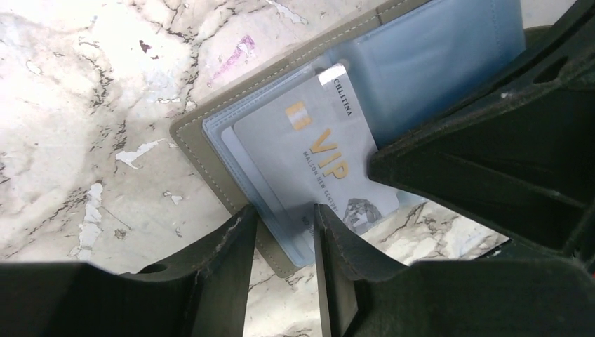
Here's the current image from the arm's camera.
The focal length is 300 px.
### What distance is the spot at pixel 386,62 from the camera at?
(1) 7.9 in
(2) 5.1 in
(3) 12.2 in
2

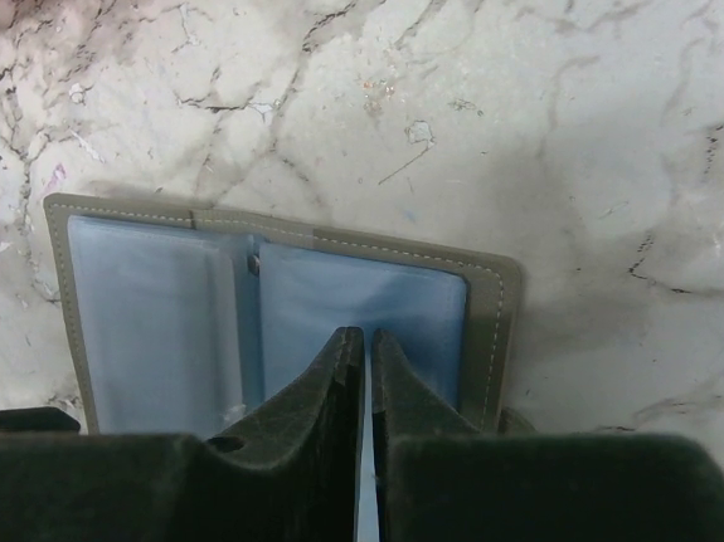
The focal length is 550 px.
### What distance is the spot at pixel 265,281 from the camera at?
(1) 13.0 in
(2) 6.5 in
2

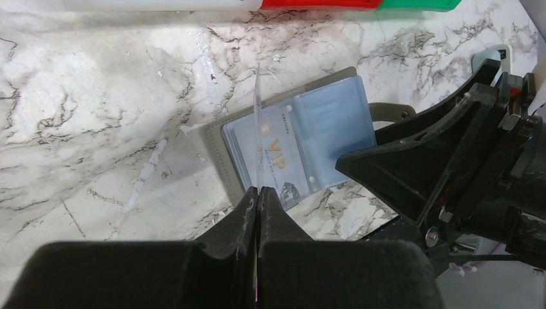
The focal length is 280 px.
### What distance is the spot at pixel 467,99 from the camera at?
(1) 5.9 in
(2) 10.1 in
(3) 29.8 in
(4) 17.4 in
1

